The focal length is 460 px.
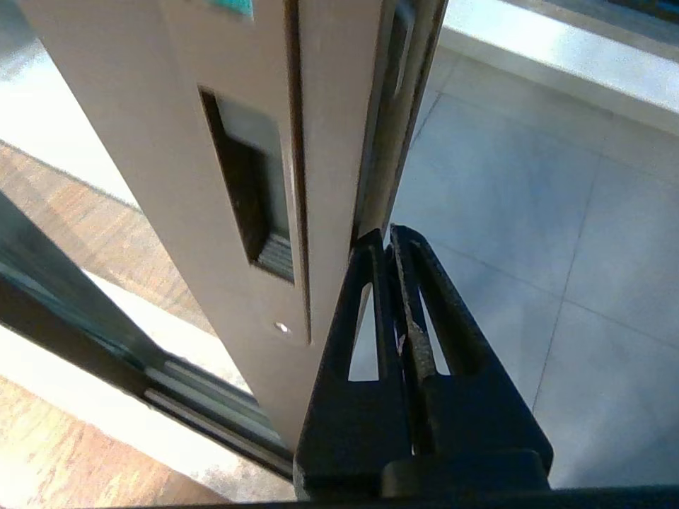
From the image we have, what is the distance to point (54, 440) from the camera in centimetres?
112.8

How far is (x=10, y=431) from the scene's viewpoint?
3.747 ft

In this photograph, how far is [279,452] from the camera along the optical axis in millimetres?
1075

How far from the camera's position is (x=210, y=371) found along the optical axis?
3.794 feet

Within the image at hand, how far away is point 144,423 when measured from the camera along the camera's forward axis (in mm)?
1137

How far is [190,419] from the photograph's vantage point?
1138 millimetres

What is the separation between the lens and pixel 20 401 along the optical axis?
1.17 m

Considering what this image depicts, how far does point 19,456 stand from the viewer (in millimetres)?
1117

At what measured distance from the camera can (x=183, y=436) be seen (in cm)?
112.1
